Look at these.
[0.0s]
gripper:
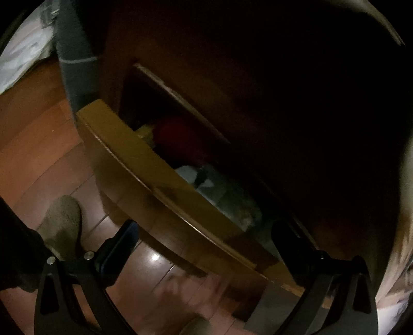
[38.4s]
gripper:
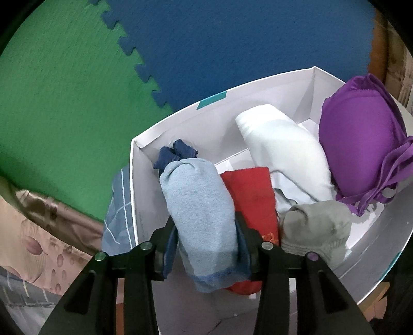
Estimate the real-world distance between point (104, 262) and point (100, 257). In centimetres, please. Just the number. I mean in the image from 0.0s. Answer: 0.4
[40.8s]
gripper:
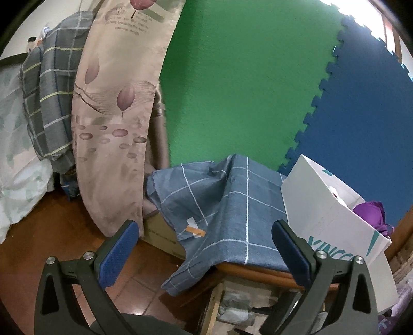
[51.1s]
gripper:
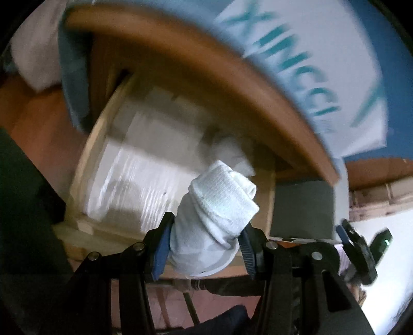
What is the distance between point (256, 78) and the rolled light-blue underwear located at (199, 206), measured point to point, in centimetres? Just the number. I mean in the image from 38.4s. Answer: 39.4
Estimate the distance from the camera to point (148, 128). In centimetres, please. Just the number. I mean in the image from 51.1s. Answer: 27.4
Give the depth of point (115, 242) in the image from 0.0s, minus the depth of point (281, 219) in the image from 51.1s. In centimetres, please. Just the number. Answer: -33.2
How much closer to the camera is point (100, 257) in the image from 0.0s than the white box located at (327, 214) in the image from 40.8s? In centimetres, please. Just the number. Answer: 11.8
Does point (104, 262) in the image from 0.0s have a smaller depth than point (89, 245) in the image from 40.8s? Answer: Yes
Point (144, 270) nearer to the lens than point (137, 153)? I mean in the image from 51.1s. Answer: Yes
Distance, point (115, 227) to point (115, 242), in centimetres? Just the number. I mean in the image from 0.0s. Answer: 38.4
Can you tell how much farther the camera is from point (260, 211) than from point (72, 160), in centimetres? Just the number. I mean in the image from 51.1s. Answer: 11.5
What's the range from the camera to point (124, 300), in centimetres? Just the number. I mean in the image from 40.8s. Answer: 38.8
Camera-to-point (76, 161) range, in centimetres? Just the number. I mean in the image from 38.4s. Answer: 35.7
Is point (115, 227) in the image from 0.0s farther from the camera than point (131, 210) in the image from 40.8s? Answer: No
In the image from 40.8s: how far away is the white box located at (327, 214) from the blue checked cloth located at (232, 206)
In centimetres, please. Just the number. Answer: 16.6
